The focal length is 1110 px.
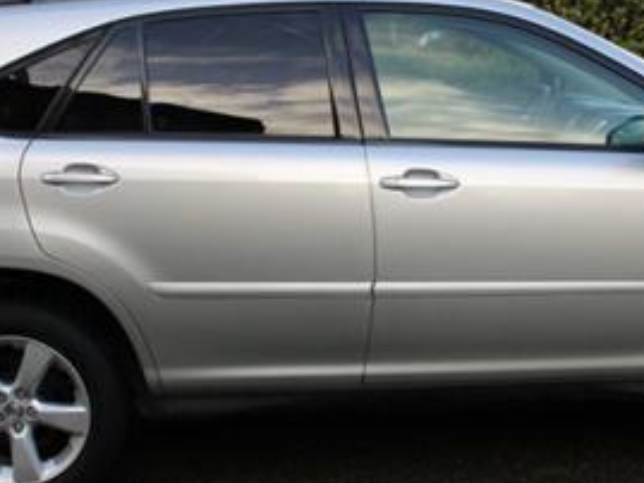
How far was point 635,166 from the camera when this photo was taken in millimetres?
3539

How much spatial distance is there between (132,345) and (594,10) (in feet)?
35.5

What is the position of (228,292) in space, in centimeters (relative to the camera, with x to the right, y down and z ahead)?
(-29, 16, 351)

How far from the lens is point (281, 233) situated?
137 inches

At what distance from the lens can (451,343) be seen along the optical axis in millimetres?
3557

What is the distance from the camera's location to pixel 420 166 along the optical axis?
350 cm

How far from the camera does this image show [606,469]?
3.86m

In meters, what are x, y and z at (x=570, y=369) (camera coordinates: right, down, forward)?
(0.81, 0.42, 3.62)

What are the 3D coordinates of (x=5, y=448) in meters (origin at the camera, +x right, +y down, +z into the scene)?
(-1.03, 0.67, 3.70)

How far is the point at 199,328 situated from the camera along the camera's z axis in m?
3.54

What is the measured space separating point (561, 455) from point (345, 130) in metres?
1.44

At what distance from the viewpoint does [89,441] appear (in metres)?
3.61

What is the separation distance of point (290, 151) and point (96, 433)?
109cm

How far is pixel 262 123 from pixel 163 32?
1.50 ft

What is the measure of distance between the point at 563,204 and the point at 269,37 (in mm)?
1107

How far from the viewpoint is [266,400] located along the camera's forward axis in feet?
11.9

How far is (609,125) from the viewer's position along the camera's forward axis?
363 cm

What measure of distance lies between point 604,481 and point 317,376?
1.06 meters
